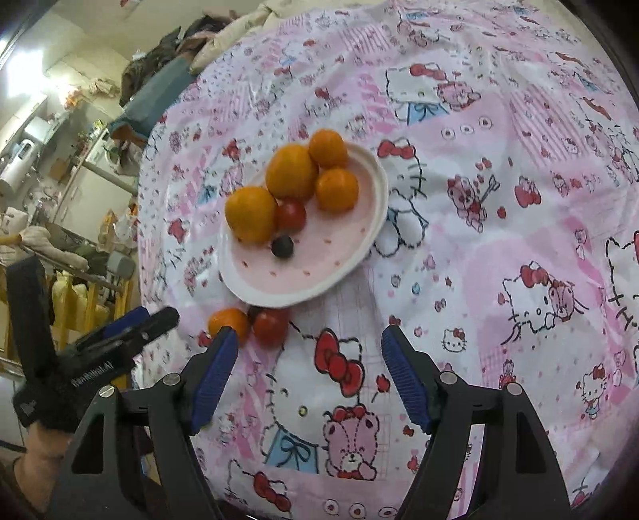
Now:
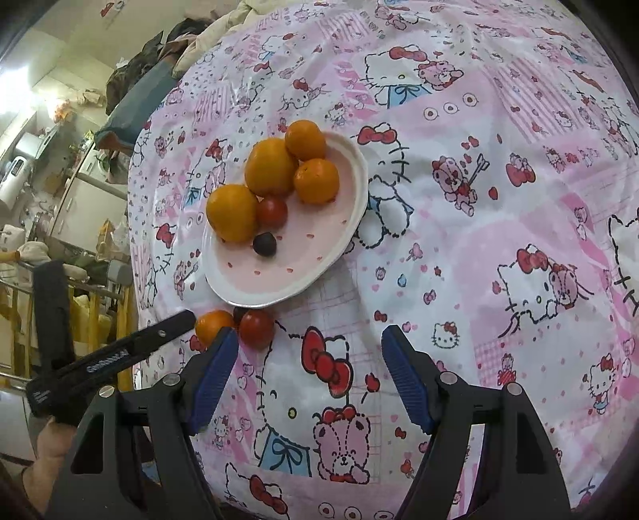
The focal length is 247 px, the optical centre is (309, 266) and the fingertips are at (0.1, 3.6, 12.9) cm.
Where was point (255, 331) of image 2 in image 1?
[270, 330]
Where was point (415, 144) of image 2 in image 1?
[433, 161]
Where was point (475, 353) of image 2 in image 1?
[480, 358]
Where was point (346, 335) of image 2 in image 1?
[360, 338]
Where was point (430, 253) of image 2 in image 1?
[442, 264]
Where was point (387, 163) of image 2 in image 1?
[406, 177]
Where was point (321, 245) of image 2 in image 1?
[339, 251]
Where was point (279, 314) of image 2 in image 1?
[294, 315]
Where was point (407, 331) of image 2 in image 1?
[419, 335]
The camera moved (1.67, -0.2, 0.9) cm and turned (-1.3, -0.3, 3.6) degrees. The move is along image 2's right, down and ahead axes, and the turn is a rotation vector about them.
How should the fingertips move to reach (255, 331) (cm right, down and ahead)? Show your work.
Match in image 1: (270, 330)
Lens distortion: too large to triangulate
Depth by eye ≈ 20.4 cm
Right of the camera ≈ -4.6 cm
Down from the camera ≈ 5.6 cm
Offset = (right, down, depth) - fingertips = (-4.6, 5.6, 20.4) - (0.1, 3.6, 12.9) = (-4.7, 2.0, 7.5) cm
If I closed now, would that point be between the fingertips? no
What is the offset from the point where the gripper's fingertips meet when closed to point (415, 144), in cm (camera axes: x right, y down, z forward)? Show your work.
Match in image 1: (433, 161)
Lens distortion: too large to triangulate
Depth by eye ≈ 17.9 cm
Right of the camera ≈ 9.1 cm
Down from the camera ≈ -10.4 cm
Offset = (right, down, depth) - fingertips = (9.1, -10.4, 17.9) - (0.1, 3.6, 12.9) = (9.0, -14.0, 5.0) cm
If I closed now, would that point be between the fingertips? no
